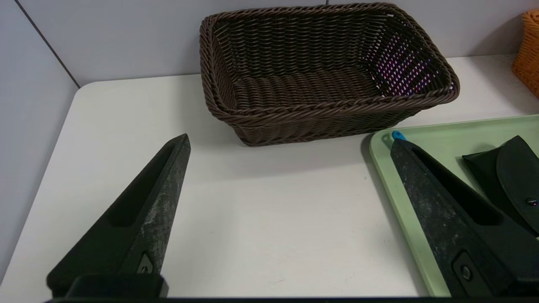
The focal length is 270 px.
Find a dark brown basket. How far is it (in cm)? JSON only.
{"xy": [321, 72], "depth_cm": 45.1}
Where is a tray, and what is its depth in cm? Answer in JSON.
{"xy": [452, 140], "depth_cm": 38.7}
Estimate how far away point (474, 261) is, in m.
0.073
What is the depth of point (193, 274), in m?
0.282
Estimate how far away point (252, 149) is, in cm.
37.7
